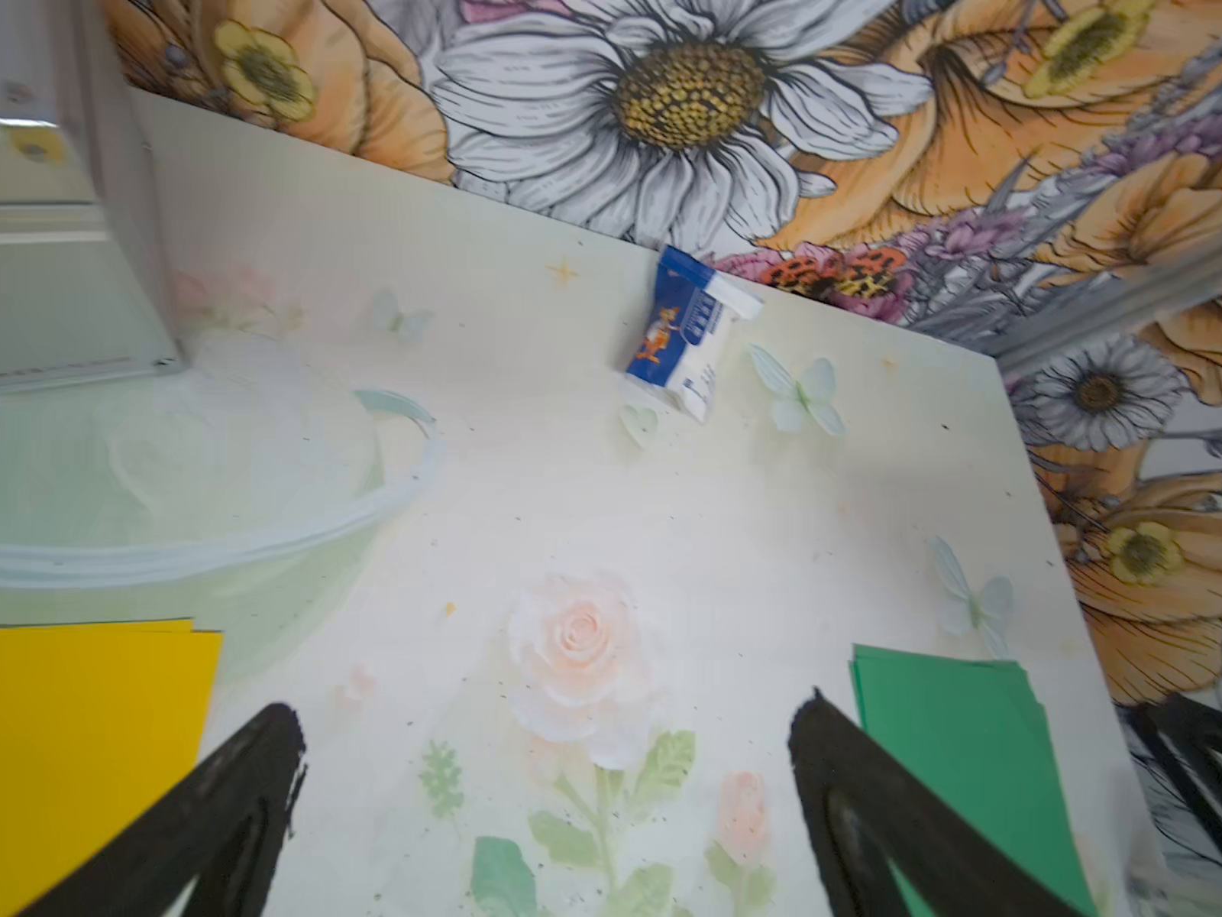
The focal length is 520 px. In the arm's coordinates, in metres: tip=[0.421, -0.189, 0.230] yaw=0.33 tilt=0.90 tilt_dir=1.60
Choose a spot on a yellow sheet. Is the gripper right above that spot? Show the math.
Yellow sheet: at (16, 737)
Going straight down, the gripper lands at: (417, 686)
Gap right in the image ≈ -0.169 m
Gap up in the image ≈ -0.016 m
Image right, in the arm's axes = (cos(yaw), sin(yaw)) = (cos(0.33), sin(0.33)) = (0.946, 0.324)
Image up, in the arm's axes = (-sin(yaw), cos(yaw)) = (-0.324, 0.946)
Move = gap right * image right + gap up * image up = -0.169 * (0.946, 0.324) + (-0.016) * (-0.324, 0.946) = (-0.155, -0.070) m
Target = tip + move = (0.421, -0.189) + (-0.155, -0.070) = (0.266, -0.259) m
Length of the move = sqrt((-0.155)^2 + (-0.070)^2) = 0.170 m
Lined up (within 0.02 m)? 0.170 >= 0.02, so no
